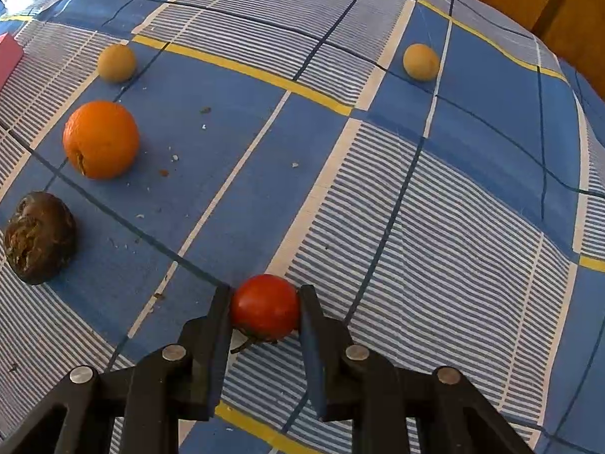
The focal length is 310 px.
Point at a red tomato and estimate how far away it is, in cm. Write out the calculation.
Position in the image: (266, 301)
Opposite edges: (264, 274), (264, 341)
Size in the image = 341 - 274 = 67 px
Real size ≈ 2.5 cm
Distance from the camera = focal length * real size / size in the image = 310 * 2.5 / 67 = 11.6 cm
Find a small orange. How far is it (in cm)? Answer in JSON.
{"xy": [99, 136], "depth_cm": 12.2}
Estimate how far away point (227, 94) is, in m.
0.163
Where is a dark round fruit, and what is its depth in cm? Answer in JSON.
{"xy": [41, 229], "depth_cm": 11.5}
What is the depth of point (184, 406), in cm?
6.4
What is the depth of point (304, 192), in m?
0.141
